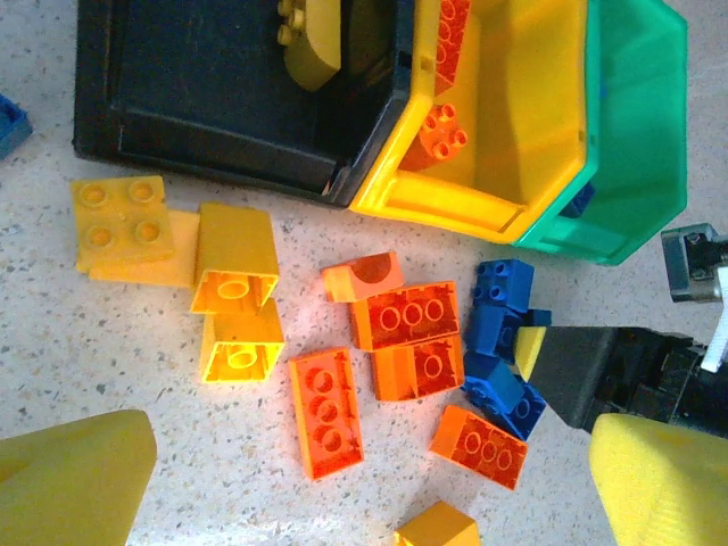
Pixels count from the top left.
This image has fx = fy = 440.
Getting the yellow plastic bin at (516, 96) to the orange-red studded plastic brick at (327, 415) means moving it which way on screen, right or left?
Answer:
Left.
Horizontally in the photo, is the path from the yellow brick at (241, 341) to the yellow plastic bin at (516, 96) to the right or to the left?
Answer:
Right.
In the photo, is the yellow lego at (236, 272) further right or further left than the yellow plastic bin at (516, 96)?
Answer:
Left.
Seen from the camera, does the yellow plastic bin at (516, 96) have to move closer or farther to get over to the yellow lego at (236, 272)?
Answer:
Closer.
In the image, to move the orange-red studded plastic brick at (327, 415) to the yellow plastic bin at (516, 96), is the direction down or up?
Answer:
Up.
